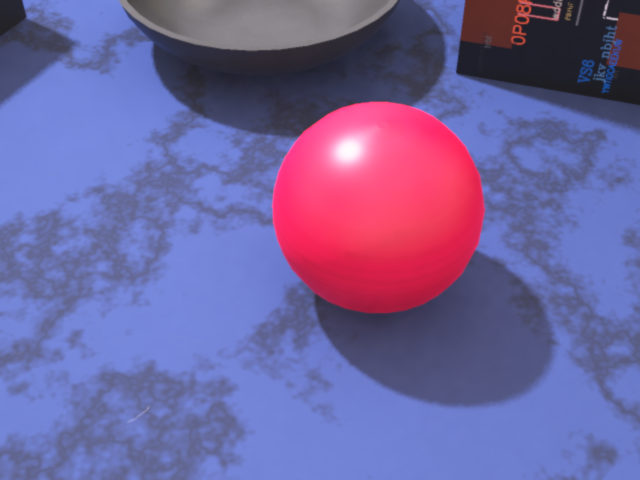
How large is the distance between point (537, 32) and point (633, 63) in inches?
1.59

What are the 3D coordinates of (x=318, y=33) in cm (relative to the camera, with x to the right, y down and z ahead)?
(-0.1, -9.3, 41.8)

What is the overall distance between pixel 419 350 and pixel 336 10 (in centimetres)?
19.7

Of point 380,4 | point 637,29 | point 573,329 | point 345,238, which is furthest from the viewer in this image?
point 380,4

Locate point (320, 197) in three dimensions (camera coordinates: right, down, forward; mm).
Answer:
(0, -12, 266)

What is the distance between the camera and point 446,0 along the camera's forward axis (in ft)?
1.461

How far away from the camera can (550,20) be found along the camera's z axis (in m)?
0.371

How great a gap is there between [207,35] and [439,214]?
193mm

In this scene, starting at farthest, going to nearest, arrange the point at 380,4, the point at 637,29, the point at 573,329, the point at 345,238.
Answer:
the point at 380,4 > the point at 637,29 > the point at 573,329 > the point at 345,238

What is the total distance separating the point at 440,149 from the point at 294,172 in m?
0.044

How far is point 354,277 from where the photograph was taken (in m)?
0.269

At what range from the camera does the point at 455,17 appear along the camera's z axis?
0.435 meters

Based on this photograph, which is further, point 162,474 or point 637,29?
point 637,29

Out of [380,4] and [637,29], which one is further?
[380,4]

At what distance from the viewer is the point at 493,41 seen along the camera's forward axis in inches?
15.18

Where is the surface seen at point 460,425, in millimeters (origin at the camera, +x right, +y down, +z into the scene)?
(42, 55, 276)

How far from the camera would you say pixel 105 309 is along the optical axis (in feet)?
1.010

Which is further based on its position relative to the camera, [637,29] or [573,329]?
[637,29]

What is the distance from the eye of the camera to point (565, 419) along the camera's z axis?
27.8cm

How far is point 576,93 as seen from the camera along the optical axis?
39.1cm

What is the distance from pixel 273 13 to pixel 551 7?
0.130 m

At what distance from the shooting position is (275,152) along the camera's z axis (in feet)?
1.198

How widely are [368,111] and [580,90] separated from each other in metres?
0.150
